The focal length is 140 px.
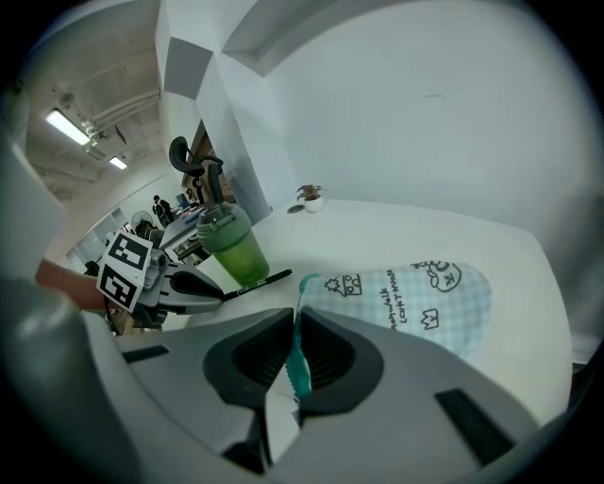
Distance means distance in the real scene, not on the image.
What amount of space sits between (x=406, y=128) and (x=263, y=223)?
52.5cm

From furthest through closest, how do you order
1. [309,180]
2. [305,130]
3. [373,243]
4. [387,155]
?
[309,180], [305,130], [387,155], [373,243]

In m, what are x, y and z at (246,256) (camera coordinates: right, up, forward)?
(-0.091, -0.031, 0.224)

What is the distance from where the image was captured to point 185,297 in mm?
172

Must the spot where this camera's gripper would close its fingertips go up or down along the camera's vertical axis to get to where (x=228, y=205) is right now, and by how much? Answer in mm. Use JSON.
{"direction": "up", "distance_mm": 103}

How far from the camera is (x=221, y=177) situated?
54.22 inches

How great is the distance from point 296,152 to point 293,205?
9.69 inches

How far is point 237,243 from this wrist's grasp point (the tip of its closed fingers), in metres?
0.139

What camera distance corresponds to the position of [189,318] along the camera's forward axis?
22.6 centimetres

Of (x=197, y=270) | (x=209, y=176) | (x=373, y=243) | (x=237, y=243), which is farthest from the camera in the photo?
(x=209, y=176)

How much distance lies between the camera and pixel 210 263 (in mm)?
368

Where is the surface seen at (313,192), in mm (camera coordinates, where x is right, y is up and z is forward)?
(35, 136, 412)

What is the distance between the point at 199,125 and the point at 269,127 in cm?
81.2

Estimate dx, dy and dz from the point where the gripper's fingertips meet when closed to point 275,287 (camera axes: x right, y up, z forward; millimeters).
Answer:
(-41, -37, 139)

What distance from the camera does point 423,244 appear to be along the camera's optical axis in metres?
0.227

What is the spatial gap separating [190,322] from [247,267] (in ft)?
0.578

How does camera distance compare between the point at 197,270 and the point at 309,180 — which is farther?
the point at 309,180

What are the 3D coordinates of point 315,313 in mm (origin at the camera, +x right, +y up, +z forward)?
(9, -51, 90)

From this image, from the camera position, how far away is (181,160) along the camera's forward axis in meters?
0.415

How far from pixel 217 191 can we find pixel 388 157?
55.0 centimetres

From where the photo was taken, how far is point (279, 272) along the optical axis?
0.260 meters

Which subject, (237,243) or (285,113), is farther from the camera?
(285,113)

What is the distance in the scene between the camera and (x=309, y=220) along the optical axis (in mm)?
416

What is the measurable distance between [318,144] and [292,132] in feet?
0.462

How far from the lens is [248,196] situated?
696mm

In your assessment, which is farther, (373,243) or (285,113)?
(285,113)

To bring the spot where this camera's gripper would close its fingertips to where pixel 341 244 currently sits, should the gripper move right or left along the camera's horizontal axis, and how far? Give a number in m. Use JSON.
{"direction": "right", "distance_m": 0.090}
